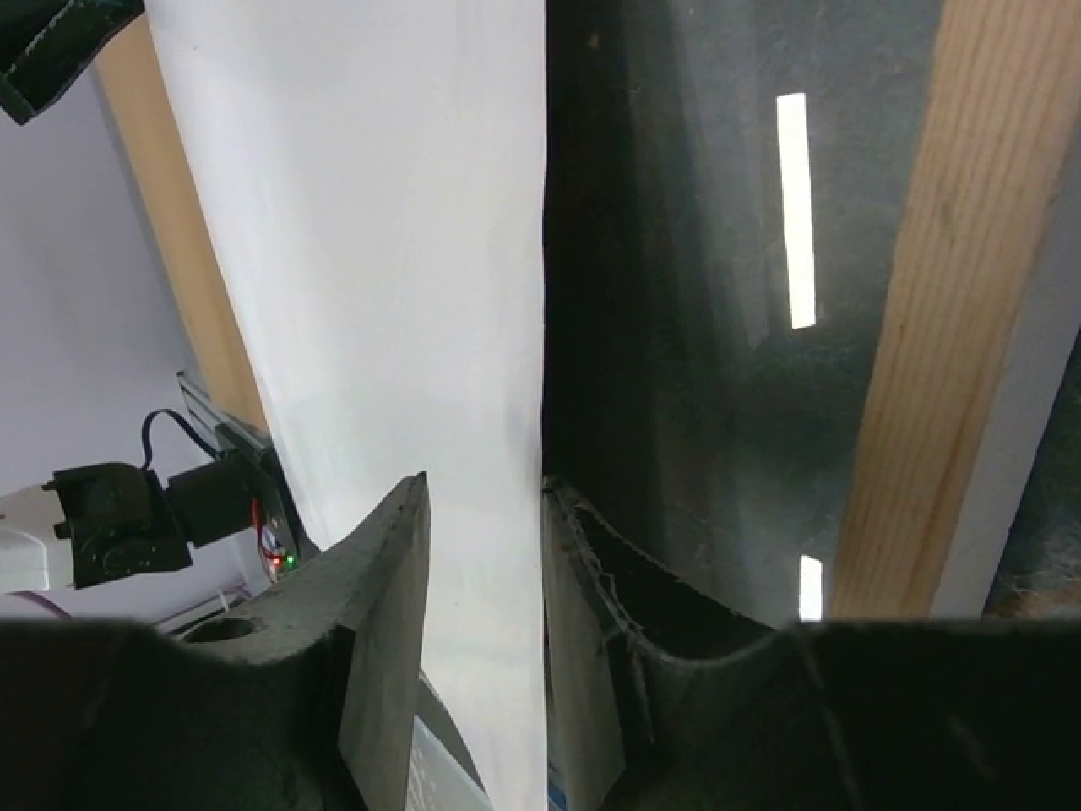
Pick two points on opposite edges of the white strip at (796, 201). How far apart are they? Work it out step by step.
True size ≈ 3.7 cm
Edge pixels: (790, 95), (805, 326)
Size in the image = √((805 − 790)² + (326 − 95)²) = 231 px
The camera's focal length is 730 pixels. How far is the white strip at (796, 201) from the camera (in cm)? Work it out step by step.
Depth = focal length × true size ÷ size in the image = 730 × 3.7 ÷ 231 = 11.7 cm
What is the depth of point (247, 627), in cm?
7.3
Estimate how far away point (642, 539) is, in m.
0.186
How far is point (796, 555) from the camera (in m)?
0.144
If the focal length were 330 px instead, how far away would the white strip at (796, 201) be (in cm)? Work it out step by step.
Depth = focal length × true size ÷ size in the image = 330 × 3.7 ÷ 231 = 5.3 cm
